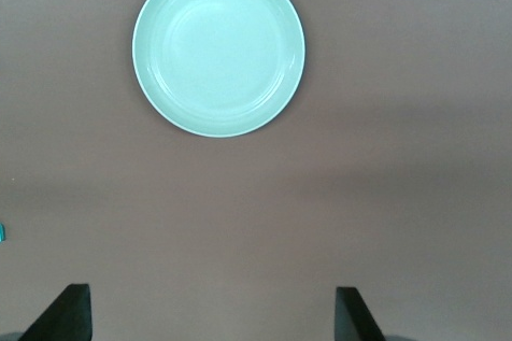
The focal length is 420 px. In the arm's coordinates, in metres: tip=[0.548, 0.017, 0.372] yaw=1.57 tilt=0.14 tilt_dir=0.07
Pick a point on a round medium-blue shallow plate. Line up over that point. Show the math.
Round medium-blue shallow plate: pixel (218, 38)
Spot straight below the gripper: (229, 117)
Gap right in the picture ≈ -0.011 m
Gap up in the picture ≈ 0.096 m
Picture right, in the arm's axes = (cos(yaw), sin(yaw)) = (cos(1.57), sin(1.57)) = (0.001, 1.000)
Picture up, in the arm's axes = (-sin(yaw), cos(yaw)) = (-1.000, 0.001)
Move = gap right × picture right + gap up × picture up = -0.011 × (0.001, 1.000) + 0.096 × (-1.000, 0.001) = (-0.096, -0.011) m
Target = tip + move = (0.548, 0.017) + (-0.096, -0.011) = (0.452, 0.006) m
Length of the move = √((-0.096)² + (-0.011)²) = 0.097 m
Lined up before the move (within 0.02 m)? 0.097 ≥ 0.02, so no
